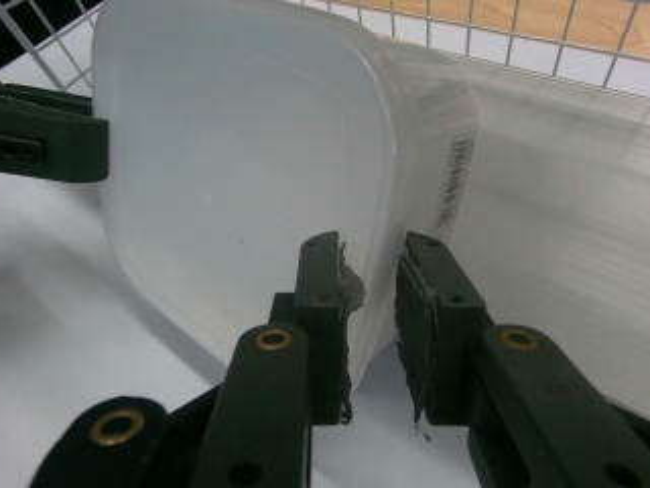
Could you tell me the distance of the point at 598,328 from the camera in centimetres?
15.9

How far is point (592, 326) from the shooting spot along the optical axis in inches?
6.30

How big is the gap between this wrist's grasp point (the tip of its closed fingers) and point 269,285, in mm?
43

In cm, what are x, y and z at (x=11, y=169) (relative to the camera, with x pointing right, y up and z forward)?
(-10.6, 2.5, 15.0)

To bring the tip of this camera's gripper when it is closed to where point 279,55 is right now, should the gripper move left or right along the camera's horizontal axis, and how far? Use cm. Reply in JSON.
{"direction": "left", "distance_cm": 2.2}

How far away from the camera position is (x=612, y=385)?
0.485 feet

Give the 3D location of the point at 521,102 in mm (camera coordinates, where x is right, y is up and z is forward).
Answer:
(104, 75, 232)

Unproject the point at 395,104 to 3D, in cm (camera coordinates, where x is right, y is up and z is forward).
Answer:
(1.5, 2.9, 9.1)

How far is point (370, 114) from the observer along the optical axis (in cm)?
9.3

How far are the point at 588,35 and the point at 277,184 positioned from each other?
0.264 metres

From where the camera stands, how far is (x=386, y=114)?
9.1cm

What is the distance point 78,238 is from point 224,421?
24.5cm

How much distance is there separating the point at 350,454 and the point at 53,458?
13.3 cm

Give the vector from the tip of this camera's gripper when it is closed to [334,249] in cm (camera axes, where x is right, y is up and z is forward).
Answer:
(-0.9, 0.5, -1.7)

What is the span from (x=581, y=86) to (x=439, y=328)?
0.718 feet

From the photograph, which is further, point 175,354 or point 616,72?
point 616,72

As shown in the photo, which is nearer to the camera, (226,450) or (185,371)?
(226,450)

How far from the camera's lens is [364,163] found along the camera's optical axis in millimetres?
97

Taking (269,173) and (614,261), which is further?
(614,261)

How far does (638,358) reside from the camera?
151mm

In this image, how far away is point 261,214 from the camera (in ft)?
0.449

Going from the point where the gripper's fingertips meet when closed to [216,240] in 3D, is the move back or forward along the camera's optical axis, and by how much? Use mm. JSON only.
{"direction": "forward", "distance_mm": 48}

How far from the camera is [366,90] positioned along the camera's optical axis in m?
0.092

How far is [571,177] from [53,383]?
0.257 m

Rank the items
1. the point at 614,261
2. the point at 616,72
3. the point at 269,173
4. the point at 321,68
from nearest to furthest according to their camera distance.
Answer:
the point at 321,68 → the point at 269,173 → the point at 614,261 → the point at 616,72

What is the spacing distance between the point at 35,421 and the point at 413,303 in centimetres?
19.7

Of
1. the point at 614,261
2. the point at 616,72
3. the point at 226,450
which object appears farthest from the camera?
the point at 616,72
